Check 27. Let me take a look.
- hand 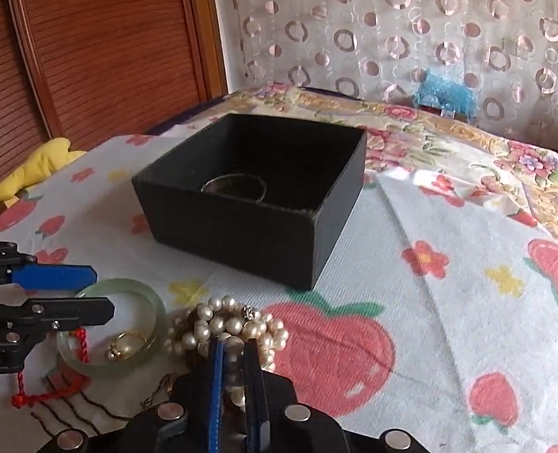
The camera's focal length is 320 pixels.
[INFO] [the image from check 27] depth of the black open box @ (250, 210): 17 centimetres
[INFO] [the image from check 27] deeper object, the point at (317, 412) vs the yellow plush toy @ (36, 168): the yellow plush toy @ (36, 168)
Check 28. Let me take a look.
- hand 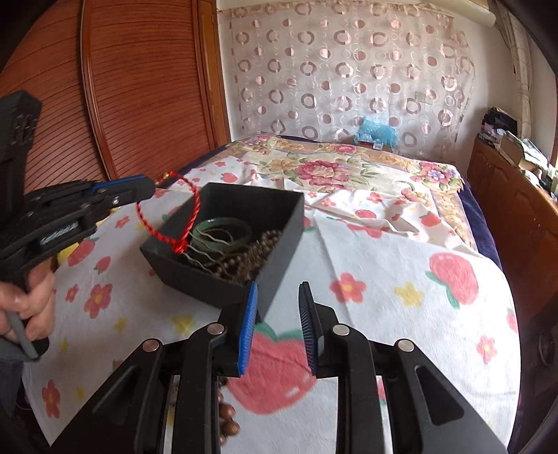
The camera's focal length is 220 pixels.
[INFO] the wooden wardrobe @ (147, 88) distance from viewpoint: 68 centimetres
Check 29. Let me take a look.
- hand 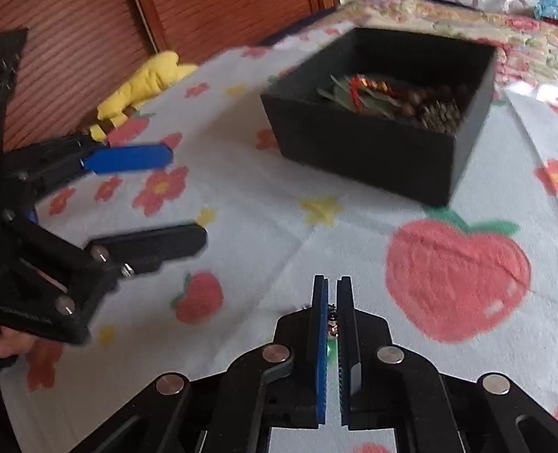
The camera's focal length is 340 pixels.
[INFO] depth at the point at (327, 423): 13 centimetres
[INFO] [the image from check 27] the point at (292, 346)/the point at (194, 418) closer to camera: the point at (194, 418)
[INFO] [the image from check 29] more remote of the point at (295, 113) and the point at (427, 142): the point at (295, 113)
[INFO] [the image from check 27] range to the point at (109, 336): 17 centimetres
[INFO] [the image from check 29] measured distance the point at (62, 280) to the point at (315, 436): 12 centimetres
